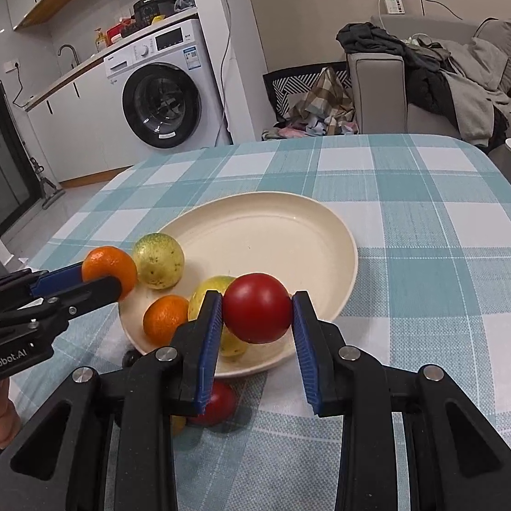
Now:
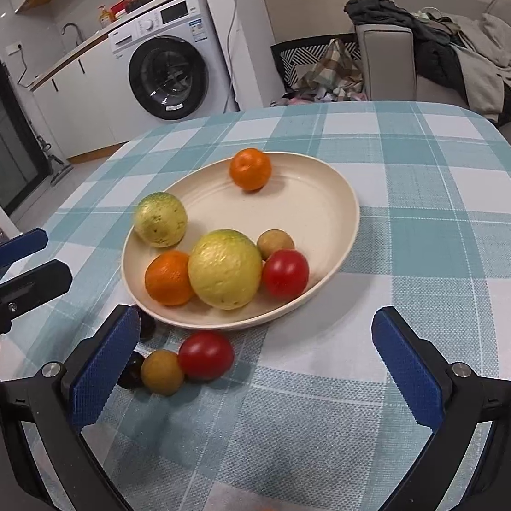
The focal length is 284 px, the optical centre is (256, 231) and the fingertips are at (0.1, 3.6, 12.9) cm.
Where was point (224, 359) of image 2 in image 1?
[225, 405]
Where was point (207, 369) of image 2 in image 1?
[209, 415]
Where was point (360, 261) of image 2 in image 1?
[358, 304]
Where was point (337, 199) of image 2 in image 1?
[335, 241]
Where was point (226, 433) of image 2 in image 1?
[230, 475]
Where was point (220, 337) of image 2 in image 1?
[221, 384]
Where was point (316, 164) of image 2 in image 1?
[312, 205]
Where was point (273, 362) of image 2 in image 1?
[274, 406]
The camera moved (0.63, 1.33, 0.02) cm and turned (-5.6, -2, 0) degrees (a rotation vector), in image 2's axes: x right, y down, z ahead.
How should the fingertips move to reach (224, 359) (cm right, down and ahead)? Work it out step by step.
Same point in image 1: (225, 405)
Lens distortion: too large to triangulate
Estimated depth ~ 15.2 cm
Right of the camera ~ -1.8 cm
Down from the camera ~ 7.4 cm
From the fingertips = (right, down, depth) - fingertips = (-1.8, 7.4, 15.2) - (0.1, 3.6, 12.9) = (-1.9, 3.8, 2.3) cm
Between the fingers? no
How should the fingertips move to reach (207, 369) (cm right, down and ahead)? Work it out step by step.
Same point in image 1: (209, 415)
Lens distortion: too large to triangulate
Estimated depth ~ 14.9 cm
Right of the camera ~ -2.8 cm
Down from the camera ~ 8.0 cm
From the fingertips = (right, down, depth) - fingertips = (-2.8, 8.0, 14.9) - (0.1, 3.6, 12.9) = (-2.9, 4.4, 2.0) cm
Between the fingers? no
